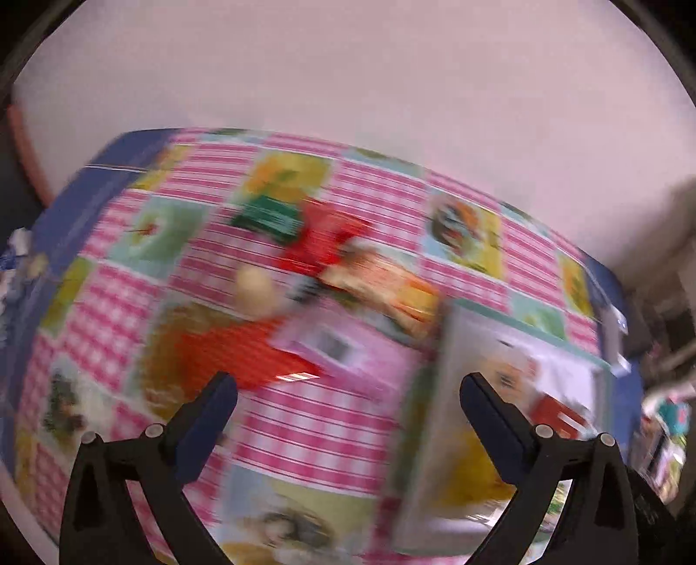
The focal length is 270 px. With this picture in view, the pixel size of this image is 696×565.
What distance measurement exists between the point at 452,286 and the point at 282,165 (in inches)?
10.55

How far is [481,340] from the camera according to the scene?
248mm

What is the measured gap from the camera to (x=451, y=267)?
292 mm

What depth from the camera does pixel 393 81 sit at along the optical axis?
262 mm

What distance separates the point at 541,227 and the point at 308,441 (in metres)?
0.459

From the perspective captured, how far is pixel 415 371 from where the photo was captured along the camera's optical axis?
0.229m

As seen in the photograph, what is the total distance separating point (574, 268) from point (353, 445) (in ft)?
1.486

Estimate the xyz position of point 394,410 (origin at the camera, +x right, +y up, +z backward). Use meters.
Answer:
(0.040, -0.095, -0.210)

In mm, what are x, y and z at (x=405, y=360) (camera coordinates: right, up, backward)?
(47, -50, -210)

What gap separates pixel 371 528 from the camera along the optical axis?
0.157 meters

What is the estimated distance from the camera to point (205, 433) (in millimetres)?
73

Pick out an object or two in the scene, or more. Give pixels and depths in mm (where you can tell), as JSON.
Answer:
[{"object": "pink pack", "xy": [348, 347], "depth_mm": 188}, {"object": "tray", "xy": [453, 330]}, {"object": "pale round sweet", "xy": [254, 286], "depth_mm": 210}, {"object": "orange pack", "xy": [383, 283], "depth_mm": 222}, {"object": "red pack", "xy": [322, 244], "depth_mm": 226}, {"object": "red-orange pack", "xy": [242, 356], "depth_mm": 203}]

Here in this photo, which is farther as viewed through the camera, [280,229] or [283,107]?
[283,107]

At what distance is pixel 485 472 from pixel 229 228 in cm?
34.1

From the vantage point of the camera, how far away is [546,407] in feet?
0.651

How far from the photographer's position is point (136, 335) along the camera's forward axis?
0.201 meters

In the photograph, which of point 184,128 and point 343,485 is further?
point 184,128

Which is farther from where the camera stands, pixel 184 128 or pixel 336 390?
pixel 184 128
